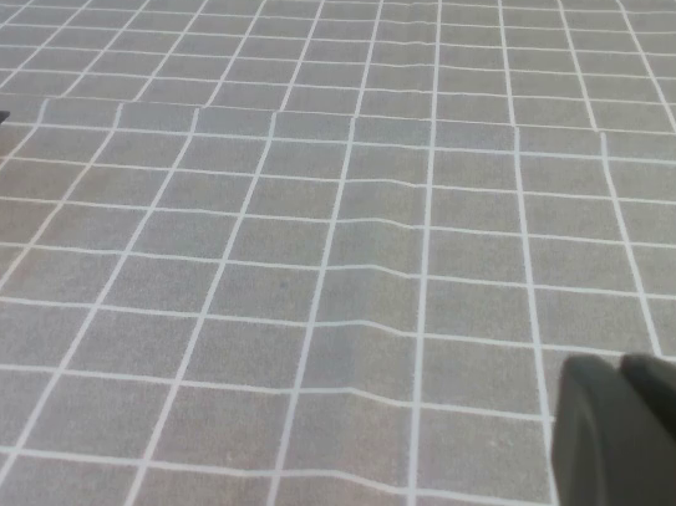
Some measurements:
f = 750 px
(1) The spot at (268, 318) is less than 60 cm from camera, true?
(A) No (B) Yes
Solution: B
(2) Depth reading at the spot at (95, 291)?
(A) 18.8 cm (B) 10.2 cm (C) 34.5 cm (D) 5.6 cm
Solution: C
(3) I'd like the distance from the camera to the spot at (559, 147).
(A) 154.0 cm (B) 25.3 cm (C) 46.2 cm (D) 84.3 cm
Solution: C
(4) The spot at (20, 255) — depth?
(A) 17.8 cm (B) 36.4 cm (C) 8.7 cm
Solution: B
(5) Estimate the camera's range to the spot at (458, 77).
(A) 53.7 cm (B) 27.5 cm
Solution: A
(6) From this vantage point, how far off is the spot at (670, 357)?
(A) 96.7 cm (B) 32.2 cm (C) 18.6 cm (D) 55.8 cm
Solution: B
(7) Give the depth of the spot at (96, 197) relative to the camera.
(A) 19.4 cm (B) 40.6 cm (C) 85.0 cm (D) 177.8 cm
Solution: B
